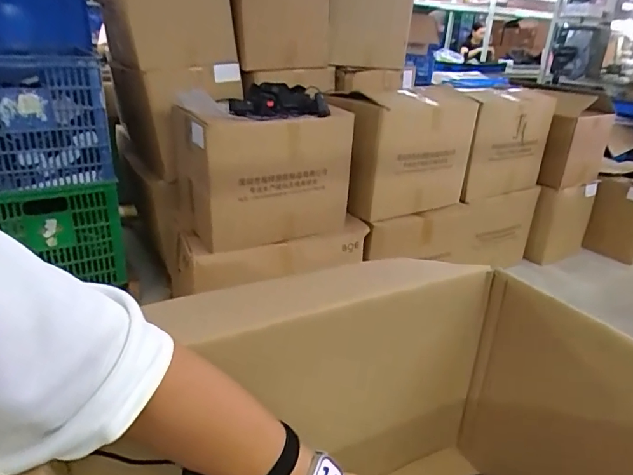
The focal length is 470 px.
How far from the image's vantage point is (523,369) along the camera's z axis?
632 millimetres

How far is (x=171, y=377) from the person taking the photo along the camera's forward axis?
37.3cm

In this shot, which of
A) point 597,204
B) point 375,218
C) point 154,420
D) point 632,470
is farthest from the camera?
point 597,204

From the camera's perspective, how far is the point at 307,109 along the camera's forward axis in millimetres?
1453

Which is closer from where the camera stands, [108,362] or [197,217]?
[108,362]

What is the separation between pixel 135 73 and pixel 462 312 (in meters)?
1.503

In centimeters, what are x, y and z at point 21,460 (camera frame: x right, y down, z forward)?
(-18.9, 14.3, 29.9)

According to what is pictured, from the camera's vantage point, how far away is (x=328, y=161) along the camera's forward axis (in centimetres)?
148.3

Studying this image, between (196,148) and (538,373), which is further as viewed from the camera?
(196,148)

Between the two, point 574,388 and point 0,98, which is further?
point 0,98

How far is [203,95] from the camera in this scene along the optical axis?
134.8 centimetres

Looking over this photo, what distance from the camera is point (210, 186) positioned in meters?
1.386

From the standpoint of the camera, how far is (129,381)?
306 mm

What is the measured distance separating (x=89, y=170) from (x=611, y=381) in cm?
151.9

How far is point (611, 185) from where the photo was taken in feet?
7.080

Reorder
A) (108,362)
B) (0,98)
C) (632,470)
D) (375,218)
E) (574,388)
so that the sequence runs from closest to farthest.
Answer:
(108,362)
(632,470)
(574,388)
(0,98)
(375,218)

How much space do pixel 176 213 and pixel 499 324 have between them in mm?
1348

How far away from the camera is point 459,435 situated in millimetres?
715

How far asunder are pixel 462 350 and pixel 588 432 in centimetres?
17.5

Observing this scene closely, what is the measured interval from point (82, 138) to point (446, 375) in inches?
52.78

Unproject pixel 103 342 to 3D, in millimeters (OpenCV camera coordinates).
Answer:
(-133, 66, 293)

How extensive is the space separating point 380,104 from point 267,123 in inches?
15.35

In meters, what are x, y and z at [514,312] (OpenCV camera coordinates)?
(0.260, 0.098, 0.615)
